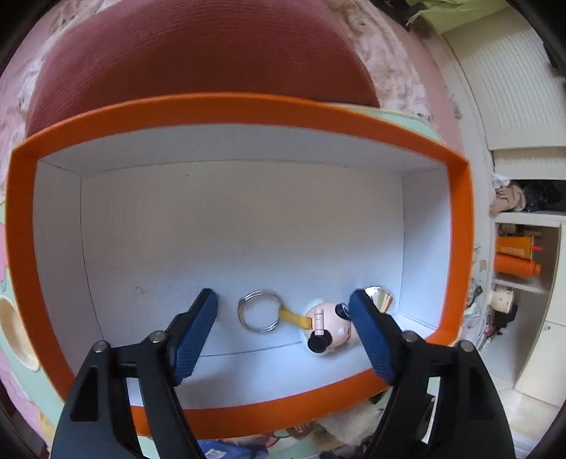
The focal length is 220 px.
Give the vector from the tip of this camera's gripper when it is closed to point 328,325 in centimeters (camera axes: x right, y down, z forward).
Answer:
(2.7, 1.9, -0.8)

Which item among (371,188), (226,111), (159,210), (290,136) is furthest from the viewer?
(371,188)

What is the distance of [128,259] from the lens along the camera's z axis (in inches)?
4.15

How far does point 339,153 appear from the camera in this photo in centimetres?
11.4

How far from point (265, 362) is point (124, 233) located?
121 mm

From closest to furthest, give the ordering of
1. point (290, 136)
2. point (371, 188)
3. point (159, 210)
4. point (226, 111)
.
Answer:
point (226, 111), point (290, 136), point (159, 210), point (371, 188)

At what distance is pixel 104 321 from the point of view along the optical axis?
0.338ft

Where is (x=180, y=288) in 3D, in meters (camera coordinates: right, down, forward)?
(-0.062, 0.031, 0.118)

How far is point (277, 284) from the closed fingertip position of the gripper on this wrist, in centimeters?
0.8

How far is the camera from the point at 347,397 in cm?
9.3

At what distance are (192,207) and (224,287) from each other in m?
0.052

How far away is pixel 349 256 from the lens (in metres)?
0.148

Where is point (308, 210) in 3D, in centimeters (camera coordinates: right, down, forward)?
(1.6, -1.7, 13.7)

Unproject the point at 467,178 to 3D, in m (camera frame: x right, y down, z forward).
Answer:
(0.114, -0.036, 0.096)

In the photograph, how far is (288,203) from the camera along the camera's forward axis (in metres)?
0.133

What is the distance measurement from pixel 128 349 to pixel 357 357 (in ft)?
0.443

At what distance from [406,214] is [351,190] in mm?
54

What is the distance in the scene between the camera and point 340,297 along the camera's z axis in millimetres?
149

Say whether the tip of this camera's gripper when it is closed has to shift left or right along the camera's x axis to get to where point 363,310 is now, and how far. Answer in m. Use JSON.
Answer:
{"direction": "right", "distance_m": 0.040}

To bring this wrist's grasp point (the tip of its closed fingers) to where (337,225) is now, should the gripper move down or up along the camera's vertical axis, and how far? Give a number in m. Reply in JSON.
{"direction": "up", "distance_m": 0.042}

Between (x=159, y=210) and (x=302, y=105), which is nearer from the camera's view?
(x=302, y=105)

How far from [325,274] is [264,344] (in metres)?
0.064

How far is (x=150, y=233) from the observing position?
0.359 ft

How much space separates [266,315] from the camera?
0.136 meters

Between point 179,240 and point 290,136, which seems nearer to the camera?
point 290,136

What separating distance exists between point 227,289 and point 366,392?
0.104 meters
